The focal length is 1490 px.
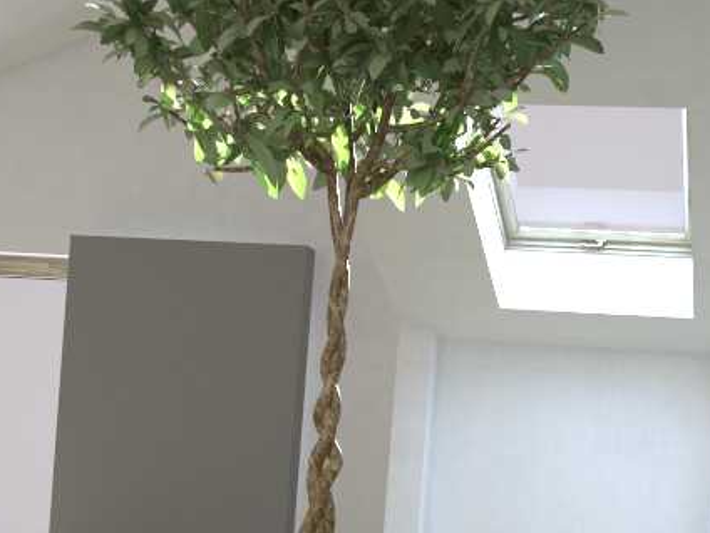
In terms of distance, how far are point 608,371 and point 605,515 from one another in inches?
32.0

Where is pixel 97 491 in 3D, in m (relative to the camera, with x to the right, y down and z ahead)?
(-1.66, 1.45, 9.61)

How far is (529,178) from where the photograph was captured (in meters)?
7.71

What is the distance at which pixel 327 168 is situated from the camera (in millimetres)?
2423

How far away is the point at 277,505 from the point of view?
9.28 meters

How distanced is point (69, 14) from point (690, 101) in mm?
5010

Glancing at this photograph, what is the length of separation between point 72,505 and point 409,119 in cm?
748

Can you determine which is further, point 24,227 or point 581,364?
point 24,227

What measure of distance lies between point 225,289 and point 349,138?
7106 mm

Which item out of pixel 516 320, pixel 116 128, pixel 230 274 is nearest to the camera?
pixel 516 320

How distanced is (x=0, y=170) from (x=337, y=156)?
8522 mm

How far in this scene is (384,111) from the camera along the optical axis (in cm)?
233

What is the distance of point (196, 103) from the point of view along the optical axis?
2.33m

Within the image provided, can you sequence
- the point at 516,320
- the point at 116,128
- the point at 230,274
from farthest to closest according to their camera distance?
1. the point at 116,128
2. the point at 230,274
3. the point at 516,320

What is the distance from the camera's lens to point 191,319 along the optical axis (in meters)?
9.61

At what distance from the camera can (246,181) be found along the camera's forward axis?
32.8 feet

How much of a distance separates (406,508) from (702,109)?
310cm

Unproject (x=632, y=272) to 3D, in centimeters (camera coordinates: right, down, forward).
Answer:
(149, 3, 800)

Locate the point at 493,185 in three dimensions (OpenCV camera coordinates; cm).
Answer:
(71, -41, 772)

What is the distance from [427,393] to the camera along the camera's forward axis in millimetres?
8421

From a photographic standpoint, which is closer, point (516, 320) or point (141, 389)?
point (516, 320)

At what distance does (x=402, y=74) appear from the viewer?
2.32 meters
